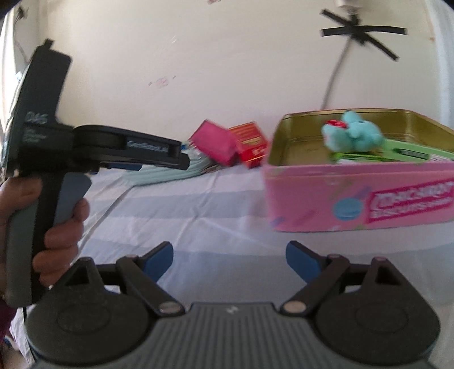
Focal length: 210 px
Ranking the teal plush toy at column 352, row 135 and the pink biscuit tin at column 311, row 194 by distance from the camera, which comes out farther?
It would be the teal plush toy.
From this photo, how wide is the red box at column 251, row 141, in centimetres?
That'd be about 5.8 cm.
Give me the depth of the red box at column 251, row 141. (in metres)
Looks like 0.372 m.
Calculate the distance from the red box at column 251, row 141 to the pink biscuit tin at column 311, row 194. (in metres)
I'd say 0.216 m.
